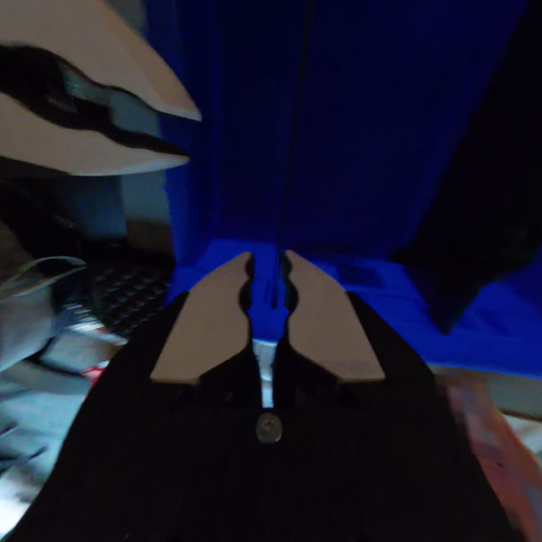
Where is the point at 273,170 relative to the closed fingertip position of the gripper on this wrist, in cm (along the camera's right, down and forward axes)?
(0.4, -7.1, 4.1)

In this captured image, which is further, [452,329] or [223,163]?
[223,163]

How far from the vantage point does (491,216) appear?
12.5 centimetres

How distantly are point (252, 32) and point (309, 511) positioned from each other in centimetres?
22.0

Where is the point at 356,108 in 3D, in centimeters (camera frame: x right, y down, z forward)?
(6.0, -11.4, 15.9)

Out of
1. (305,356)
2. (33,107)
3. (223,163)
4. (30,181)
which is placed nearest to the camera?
(305,356)

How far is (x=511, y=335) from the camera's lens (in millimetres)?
159

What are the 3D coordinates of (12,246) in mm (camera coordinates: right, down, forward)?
(-333, -32, 294)

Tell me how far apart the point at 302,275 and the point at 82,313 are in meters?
0.44

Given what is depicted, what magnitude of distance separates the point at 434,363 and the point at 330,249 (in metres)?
0.12

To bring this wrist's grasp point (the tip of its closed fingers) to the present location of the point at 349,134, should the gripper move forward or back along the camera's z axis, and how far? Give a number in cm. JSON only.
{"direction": "forward", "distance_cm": 2.4}

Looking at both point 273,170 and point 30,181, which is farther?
point 30,181

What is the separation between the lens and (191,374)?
0.06 metres

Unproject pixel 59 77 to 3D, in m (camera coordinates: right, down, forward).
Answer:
(-0.100, -0.092, 0.108)

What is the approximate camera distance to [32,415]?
185.3cm

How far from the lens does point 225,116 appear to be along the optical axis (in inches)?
6.65

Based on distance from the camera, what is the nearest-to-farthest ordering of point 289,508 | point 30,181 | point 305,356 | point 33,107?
point 289,508, point 305,356, point 33,107, point 30,181

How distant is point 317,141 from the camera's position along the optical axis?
17.1 centimetres

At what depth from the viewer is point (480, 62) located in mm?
141

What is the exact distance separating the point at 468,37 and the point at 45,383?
30.67 inches

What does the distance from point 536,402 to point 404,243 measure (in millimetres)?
319

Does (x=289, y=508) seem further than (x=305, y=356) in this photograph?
No

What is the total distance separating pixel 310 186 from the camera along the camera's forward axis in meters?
0.19

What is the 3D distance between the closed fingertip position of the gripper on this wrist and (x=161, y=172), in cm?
13.1

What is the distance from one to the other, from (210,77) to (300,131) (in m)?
0.07

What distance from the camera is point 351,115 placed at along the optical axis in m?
0.16

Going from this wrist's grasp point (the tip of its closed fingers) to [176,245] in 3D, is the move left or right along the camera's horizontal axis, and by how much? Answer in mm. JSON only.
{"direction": "left", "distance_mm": 69}
